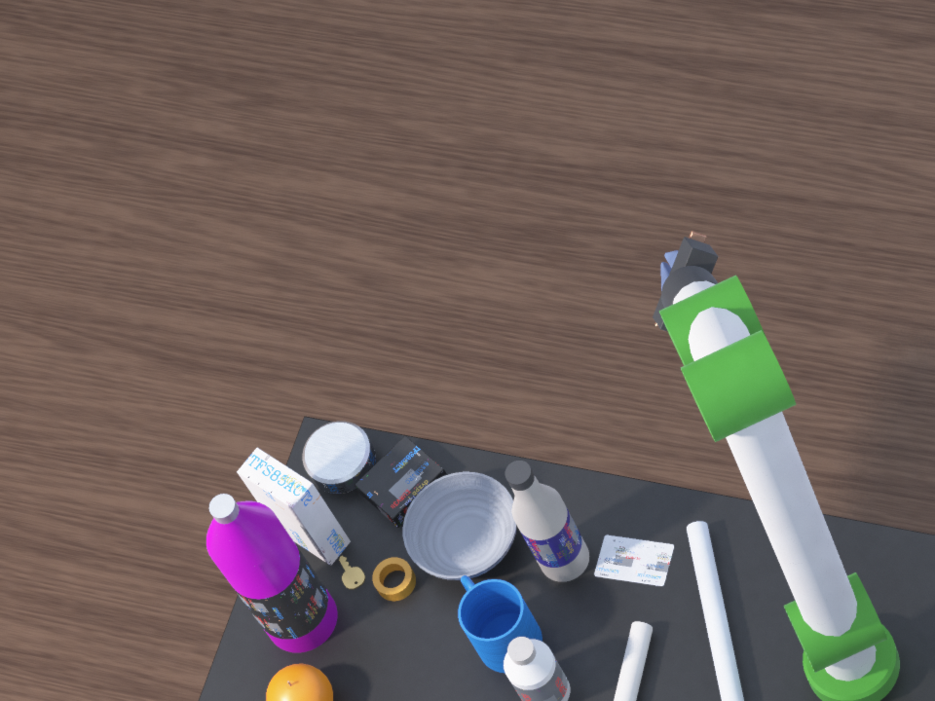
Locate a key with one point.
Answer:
[352, 574]

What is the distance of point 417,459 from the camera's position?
4.36m

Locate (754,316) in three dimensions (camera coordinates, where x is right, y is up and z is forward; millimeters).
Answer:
(294, 34, 3722)

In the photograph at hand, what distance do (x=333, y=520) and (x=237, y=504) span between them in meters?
0.25

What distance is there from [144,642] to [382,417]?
49.4 centimetres

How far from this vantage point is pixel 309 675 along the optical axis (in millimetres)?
4214

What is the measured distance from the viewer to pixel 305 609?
13.880 feet

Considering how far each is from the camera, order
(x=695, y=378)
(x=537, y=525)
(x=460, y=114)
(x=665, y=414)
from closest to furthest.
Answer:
(x=695, y=378) < (x=537, y=525) < (x=665, y=414) < (x=460, y=114)

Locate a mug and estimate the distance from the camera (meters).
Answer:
(495,619), 4.257 meters

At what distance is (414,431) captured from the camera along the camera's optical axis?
5.49m

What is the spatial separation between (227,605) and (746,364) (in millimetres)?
2020

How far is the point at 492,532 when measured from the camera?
4.31 metres

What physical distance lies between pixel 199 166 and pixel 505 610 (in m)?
1.75

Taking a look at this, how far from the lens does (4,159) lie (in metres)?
5.93

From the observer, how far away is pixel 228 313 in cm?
567.3

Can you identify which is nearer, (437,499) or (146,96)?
(437,499)

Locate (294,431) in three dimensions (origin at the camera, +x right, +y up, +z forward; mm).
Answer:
(-264, -124, 5539)

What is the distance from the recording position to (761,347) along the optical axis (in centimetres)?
354.7

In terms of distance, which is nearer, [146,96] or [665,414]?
[665,414]
